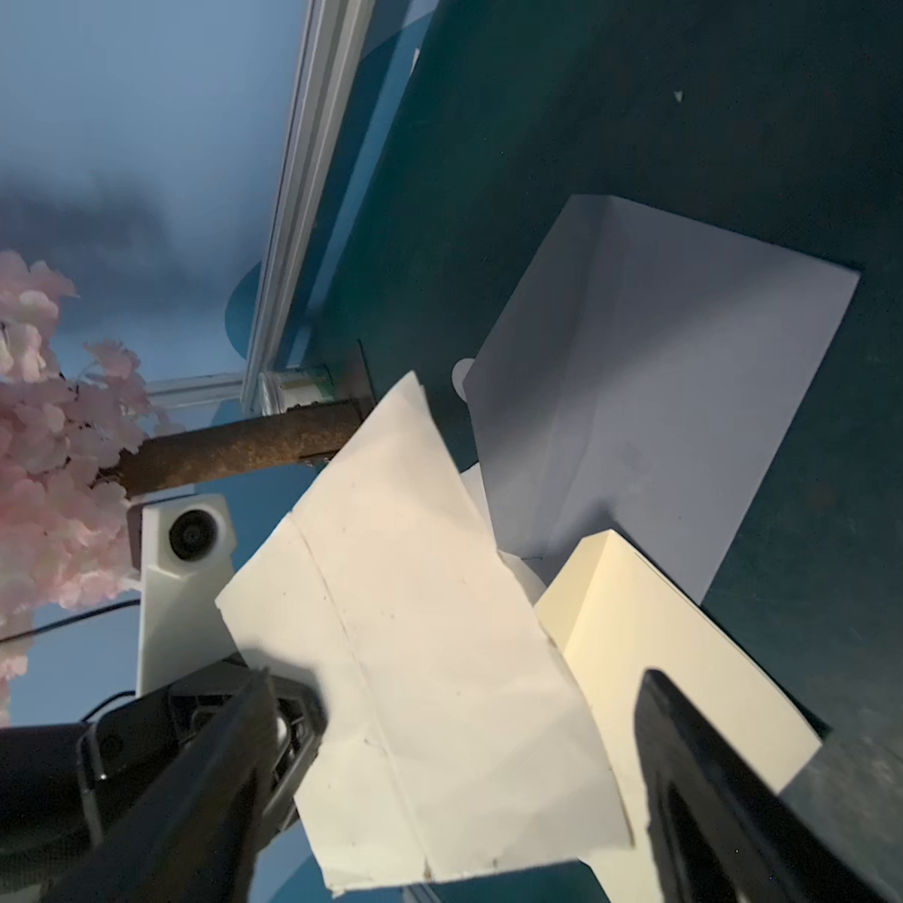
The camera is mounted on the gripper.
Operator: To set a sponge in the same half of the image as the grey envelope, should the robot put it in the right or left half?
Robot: right
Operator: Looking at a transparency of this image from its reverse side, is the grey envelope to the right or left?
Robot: left
